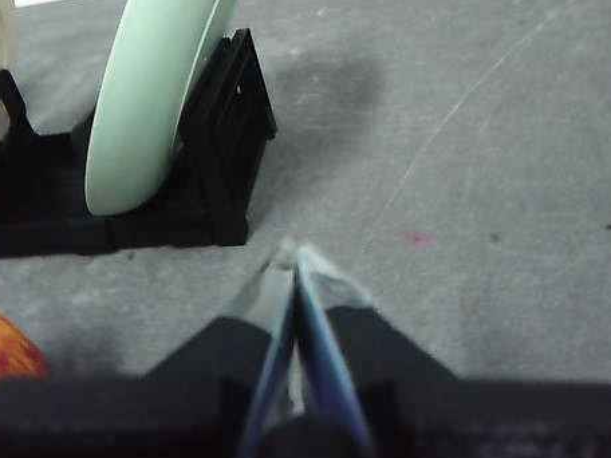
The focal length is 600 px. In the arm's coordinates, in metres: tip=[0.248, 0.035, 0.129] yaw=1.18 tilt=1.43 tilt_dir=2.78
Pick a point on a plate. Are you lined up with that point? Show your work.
Plate: pixel (174, 19)
Where the gripper would land if lowered vertically: below the picture
Offset right in the picture ≈ -0.048 m
Offset up in the picture ≈ 0.138 m
Picture right, in the arm's axes = (cos(yaw), sin(yaw)) = (cos(1.18), sin(1.18)) = (0.381, 0.925)
Picture up, in the arm's axes = (-sin(yaw), cos(yaw)) = (-0.925, 0.381)
Move = offset right · picture right + offset up · picture up = -0.048 · (0.381, 0.925) + 0.138 · (-0.925, 0.381) = (-0.146, 0.008) m
New position = tip + move = (0.248, 0.035) + (-0.146, 0.008) = (0.102, 0.043) m
Length of the move = √((-0.146)² + 0.008²) = 0.146 m
Lined up (within 0.02 m)? 0.146 ≥ 0.02, so no
